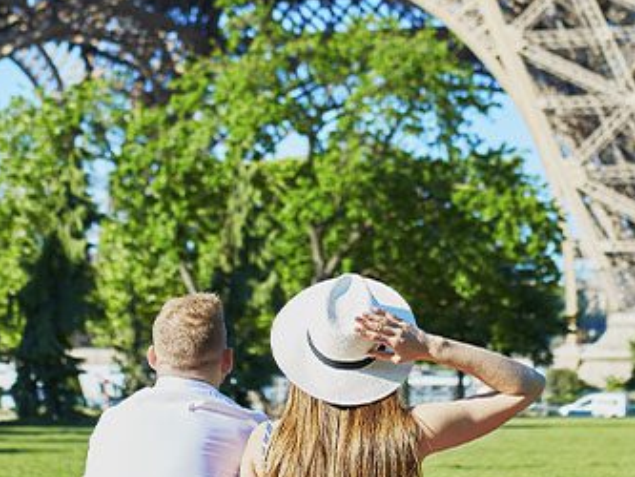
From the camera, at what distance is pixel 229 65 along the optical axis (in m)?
33.5

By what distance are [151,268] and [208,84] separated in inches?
243

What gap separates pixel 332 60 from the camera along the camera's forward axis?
1276 inches

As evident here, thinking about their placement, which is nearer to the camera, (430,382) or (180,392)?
(180,392)

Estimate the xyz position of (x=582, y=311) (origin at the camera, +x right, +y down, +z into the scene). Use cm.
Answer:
(744, 206, 4517)

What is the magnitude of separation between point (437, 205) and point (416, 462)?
28.4 metres

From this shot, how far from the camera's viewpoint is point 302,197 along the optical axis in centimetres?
3222

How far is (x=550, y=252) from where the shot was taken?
35.2 metres

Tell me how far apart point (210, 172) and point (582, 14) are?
963 centimetres

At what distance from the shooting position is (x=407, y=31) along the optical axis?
3849 centimetres

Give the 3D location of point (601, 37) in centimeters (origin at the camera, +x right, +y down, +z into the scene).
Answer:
(639, -452, 3646)

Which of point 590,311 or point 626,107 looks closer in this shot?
point 626,107

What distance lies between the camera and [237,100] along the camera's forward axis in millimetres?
32537

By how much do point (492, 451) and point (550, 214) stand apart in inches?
524

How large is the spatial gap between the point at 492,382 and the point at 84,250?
100 ft

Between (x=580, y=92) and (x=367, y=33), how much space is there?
8.36 m

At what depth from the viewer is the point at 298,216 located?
32546 mm

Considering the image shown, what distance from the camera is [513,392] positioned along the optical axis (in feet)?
15.7

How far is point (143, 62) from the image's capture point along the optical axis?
162 feet

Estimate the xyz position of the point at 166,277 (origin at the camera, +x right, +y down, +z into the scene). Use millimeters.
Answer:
(-3740, 971, 39858)

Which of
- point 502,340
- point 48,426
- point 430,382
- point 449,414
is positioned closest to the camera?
point 449,414

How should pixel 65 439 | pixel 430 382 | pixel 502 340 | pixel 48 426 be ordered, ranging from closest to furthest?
pixel 65 439, pixel 48 426, pixel 502 340, pixel 430 382
